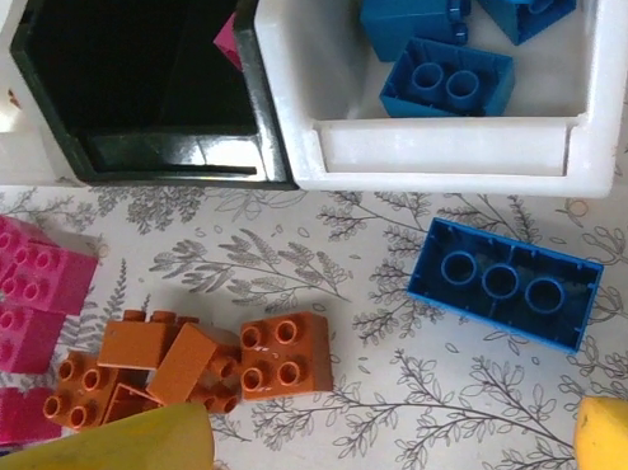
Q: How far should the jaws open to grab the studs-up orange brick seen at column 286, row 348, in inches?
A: 1.4 inches
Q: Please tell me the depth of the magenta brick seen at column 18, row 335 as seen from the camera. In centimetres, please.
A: 24.2 centimetres
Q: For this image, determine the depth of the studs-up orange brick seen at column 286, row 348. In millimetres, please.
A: 198 millimetres
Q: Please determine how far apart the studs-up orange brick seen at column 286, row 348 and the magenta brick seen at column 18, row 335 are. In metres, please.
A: 0.149 metres
